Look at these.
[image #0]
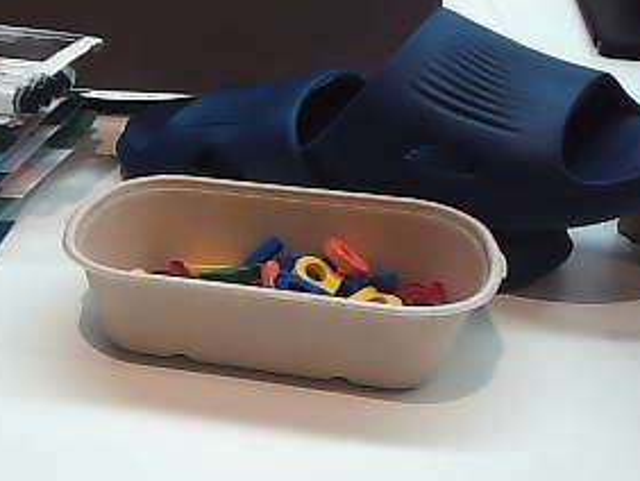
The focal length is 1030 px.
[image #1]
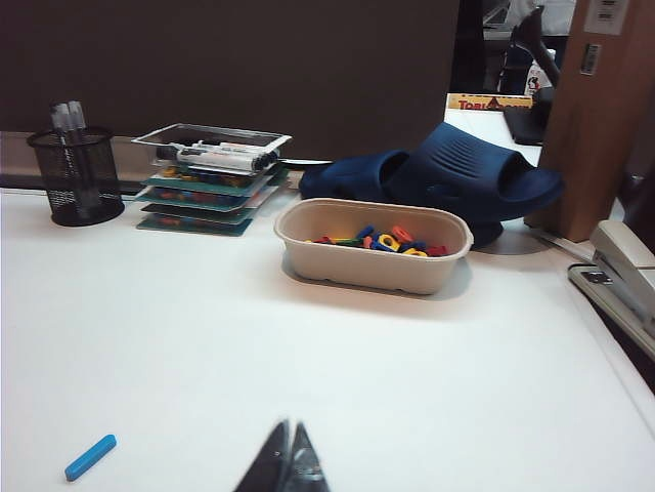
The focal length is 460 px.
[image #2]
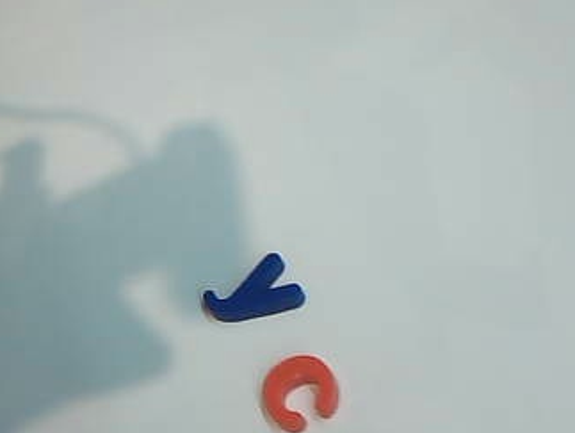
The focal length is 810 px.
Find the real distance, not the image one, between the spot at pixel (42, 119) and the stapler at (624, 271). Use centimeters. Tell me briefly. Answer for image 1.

Roughly 81.1cm in a straight line.

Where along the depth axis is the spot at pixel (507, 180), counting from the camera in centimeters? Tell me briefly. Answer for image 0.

Looks like 50.6cm.

